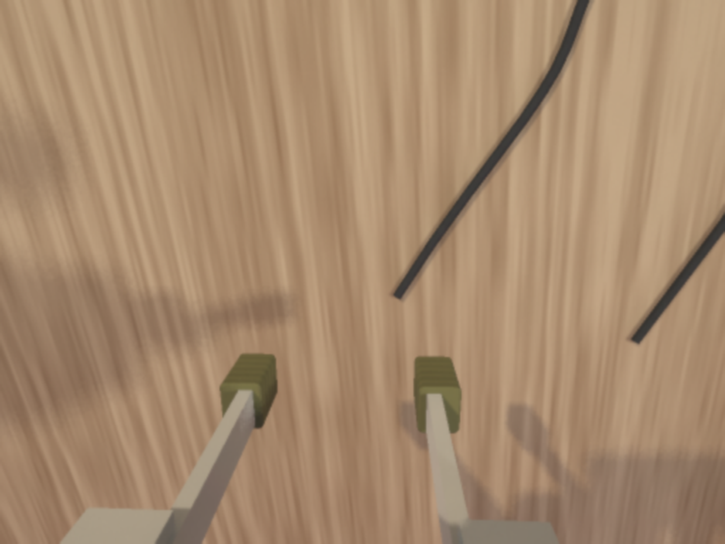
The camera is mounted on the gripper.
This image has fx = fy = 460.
The arm's lateral step to align the jaws with the spot at (409, 150) is 0.8in right.
Seen from the hand camera, aiming at the spot at (409, 150) calls for a shift up.
Horizontally, the spot at (288, 371) is offset from the gripper to the left.
Lining my fingers up with the spot at (395, 500) takes a sideways move of 0.7in right.
Ignoring sideways offset, the spot at (288, 371) is ahead of the fingertips along the gripper's pointing direction by 3.3in.
